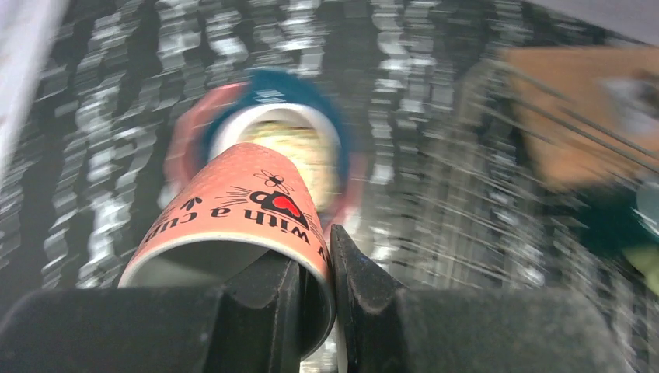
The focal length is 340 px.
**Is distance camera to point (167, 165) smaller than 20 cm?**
no

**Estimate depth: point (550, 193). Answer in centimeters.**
48.7 cm or so.

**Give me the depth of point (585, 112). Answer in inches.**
Roughly 20.9 in from the viewpoint.

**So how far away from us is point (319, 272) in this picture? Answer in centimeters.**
Close to 10.5 cm.

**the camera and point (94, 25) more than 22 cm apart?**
yes

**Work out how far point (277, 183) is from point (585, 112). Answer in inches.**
Estimated: 23.7 in.

